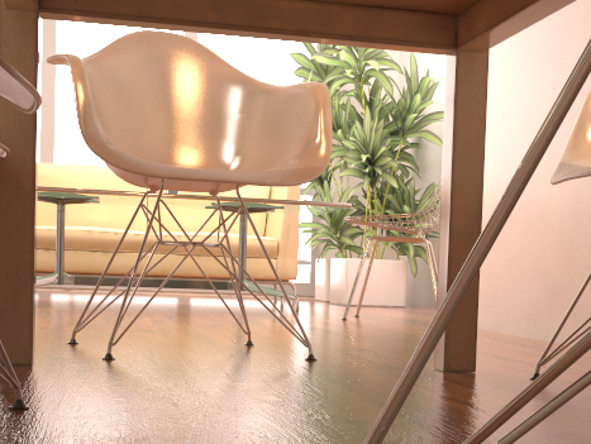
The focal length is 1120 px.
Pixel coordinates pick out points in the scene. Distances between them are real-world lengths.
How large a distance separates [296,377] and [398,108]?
5.10 metres

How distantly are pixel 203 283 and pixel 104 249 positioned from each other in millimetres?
1013

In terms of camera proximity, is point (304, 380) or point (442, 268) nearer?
point (304, 380)

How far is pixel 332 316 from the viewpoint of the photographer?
17.6 ft

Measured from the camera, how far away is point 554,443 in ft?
4.65

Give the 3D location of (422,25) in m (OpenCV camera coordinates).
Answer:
(0.28, -0.42, 2.47)

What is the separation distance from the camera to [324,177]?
817 centimetres

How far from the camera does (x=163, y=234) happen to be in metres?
6.77

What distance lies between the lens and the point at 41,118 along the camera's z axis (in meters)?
8.50

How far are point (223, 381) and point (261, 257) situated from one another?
4.76 meters

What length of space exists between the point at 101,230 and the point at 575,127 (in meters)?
4.64

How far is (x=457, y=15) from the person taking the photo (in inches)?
98.1

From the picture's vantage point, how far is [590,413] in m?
1.76

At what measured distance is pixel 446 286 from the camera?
2.46 metres

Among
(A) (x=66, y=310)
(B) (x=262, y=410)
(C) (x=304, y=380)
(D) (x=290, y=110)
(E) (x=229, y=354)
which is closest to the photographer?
(B) (x=262, y=410)

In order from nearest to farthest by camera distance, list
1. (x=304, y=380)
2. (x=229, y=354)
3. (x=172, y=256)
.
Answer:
1. (x=304, y=380)
2. (x=229, y=354)
3. (x=172, y=256)

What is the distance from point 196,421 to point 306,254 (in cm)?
726

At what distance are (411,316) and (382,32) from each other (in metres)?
3.41

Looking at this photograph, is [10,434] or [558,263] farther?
[558,263]

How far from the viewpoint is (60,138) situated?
335 inches

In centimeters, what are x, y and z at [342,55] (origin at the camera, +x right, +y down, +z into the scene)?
(30, -103, 708)

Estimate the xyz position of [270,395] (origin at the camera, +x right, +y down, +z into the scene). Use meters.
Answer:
(-0.04, 0.29, 1.89)

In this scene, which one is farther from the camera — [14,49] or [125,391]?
[14,49]
